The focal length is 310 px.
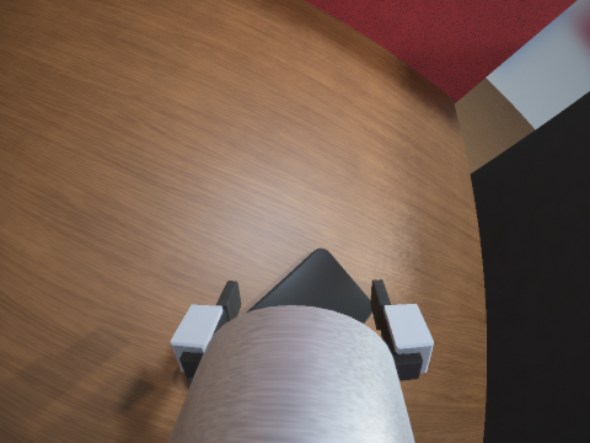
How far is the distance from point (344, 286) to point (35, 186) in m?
0.273

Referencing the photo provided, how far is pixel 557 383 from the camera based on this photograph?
1.175 ft

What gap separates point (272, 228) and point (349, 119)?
198 mm

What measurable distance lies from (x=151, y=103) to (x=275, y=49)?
201mm

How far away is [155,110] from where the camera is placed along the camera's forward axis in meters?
0.265

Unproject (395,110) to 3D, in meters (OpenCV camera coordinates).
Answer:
(0.153, -0.173, 0.449)

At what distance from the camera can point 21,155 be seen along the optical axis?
0.189m

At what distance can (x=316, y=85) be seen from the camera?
0.385m

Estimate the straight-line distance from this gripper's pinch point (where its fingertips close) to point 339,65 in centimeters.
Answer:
38.6

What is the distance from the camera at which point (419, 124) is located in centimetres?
46.6

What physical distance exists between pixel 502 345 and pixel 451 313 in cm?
33.7

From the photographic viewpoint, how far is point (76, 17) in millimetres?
263

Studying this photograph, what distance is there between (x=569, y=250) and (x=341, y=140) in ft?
1.647

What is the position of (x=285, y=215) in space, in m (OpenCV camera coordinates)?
(-0.008, -0.005, 0.280)

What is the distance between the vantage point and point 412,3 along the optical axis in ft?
1.481

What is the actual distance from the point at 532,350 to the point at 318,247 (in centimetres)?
50.2

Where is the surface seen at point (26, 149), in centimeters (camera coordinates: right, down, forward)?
(-22.7, -5.9, 19.3)

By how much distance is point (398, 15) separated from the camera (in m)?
0.480

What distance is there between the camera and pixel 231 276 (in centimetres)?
23.5
